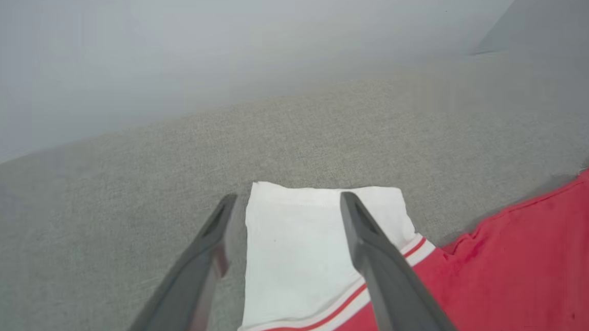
How distant is pixel (45, 202) from pixel (278, 308)? Measure in cm.
=> 24.6
Could you estimate how much farther pixel (441, 100) is from the camera than pixel (278, 308)? Measure in cm.
=> 11.3
Quick one: depth of pixel (45, 202)? Measure in cm.
=> 23.7
